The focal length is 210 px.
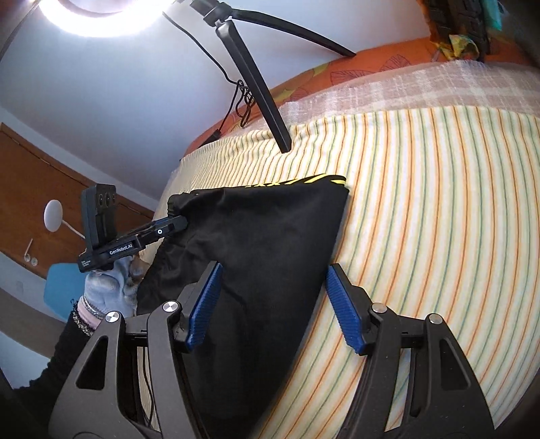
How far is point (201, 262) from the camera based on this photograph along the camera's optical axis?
196 mm

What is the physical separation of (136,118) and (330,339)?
0.665m

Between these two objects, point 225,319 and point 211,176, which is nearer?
point 225,319

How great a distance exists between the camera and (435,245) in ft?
0.273

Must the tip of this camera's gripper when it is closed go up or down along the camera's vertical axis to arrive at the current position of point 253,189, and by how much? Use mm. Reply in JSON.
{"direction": "up", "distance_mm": 56}

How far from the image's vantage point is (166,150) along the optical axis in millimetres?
638

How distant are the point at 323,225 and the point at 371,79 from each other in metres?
0.159

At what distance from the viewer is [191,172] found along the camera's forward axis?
37.4cm

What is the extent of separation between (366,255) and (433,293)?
0.046 metres

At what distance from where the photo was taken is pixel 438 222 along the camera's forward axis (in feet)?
0.281

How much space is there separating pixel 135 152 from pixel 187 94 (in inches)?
21.17

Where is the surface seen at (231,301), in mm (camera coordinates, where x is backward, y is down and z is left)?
(-146, 66, 29)

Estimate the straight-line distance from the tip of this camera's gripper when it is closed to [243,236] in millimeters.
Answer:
51

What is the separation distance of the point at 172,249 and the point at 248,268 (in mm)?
141

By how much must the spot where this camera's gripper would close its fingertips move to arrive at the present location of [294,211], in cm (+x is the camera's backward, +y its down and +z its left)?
(-1.5, -3.8, -1.5)

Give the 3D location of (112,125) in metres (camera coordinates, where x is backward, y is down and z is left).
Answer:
(-0.530, -0.308, 0.555)

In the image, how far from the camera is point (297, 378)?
100 millimetres

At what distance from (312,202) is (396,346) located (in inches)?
3.98

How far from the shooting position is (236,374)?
111 mm

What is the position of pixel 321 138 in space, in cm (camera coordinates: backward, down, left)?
(-17.2, -6.6, -4.4)

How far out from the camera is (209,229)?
209 mm

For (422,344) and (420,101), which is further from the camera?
(420,101)

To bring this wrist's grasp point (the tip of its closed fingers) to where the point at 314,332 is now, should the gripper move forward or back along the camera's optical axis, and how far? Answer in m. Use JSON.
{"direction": "back", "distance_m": 0.020}

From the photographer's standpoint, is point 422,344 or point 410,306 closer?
point 422,344

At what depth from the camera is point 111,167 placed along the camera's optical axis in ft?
3.445

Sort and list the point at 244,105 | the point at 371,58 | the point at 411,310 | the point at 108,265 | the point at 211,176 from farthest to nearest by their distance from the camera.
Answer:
the point at 244,105 → the point at 211,176 → the point at 108,265 → the point at 371,58 → the point at 411,310

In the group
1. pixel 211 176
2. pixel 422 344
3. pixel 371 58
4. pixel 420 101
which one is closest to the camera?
pixel 422 344
